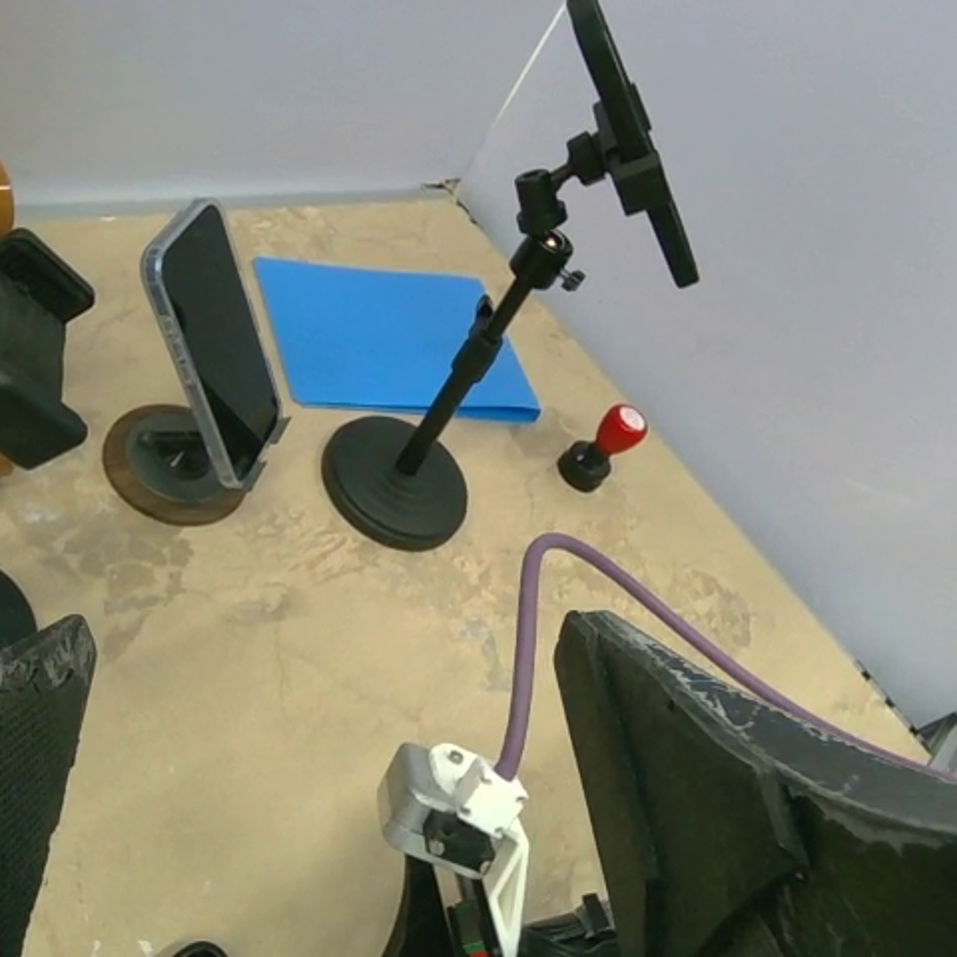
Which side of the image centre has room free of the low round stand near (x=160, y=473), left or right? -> right
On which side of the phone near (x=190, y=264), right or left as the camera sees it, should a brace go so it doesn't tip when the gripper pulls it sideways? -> right
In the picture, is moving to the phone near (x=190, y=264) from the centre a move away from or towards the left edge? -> towards
